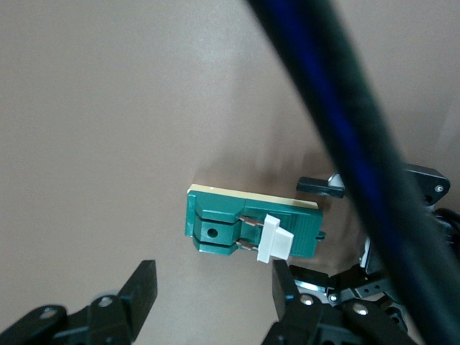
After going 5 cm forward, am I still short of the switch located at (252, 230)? yes
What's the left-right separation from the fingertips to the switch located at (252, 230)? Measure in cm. 2.9 cm to the right
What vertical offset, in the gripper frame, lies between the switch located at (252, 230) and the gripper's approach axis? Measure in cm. 0.3 cm up
